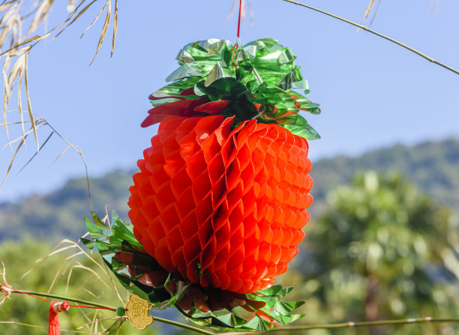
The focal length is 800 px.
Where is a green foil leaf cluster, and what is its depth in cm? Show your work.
Position in the image: (181, 288)
Opposite edges: (81, 239), (288, 323)
Size in the image = √((288 − 81)² + (323 − 239)²) = 223 px
Real size ≈ 26.6 cm
Distance from the camera = focal length × real size / size in the image = 800 × 26.6 / 223 = 95.4 cm
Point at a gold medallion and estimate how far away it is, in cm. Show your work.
Position in the image: (139, 312)
Opposite edges: (132, 294), (145, 327)
Size in the image = √((145 − 132)² + (327 − 294)²) = 35 px
Real size ≈ 4.3 cm
Distance from the camera = focal length × real size / size in the image = 800 × 4.3 / 35 = 98.3 cm
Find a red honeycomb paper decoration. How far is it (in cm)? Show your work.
Position in the image: (223, 200)
Opposite edges: (134, 175), (304, 224)
Size in the image = √((304 − 134)² + (224 − 175)²) = 177 px
Real size ≈ 20.4 cm
Distance from the camera = focal length × real size / size in the image = 800 × 20.4 / 177 = 92.2 cm
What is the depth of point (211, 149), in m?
0.92
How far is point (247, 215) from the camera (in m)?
0.91
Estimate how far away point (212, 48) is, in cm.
95.1
